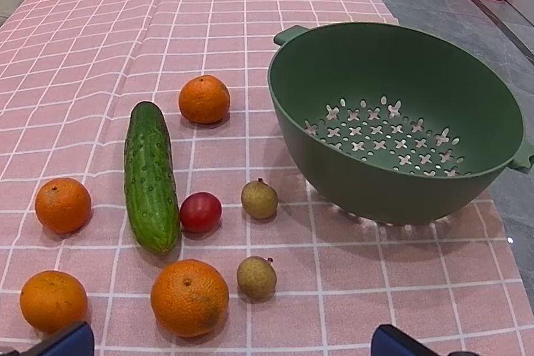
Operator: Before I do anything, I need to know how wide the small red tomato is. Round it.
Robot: 3 cm.
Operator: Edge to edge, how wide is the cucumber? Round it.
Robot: 4 cm.
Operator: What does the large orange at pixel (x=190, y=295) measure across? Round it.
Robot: 5 cm.
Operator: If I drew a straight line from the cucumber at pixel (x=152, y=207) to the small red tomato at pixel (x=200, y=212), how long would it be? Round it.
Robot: 3 cm.
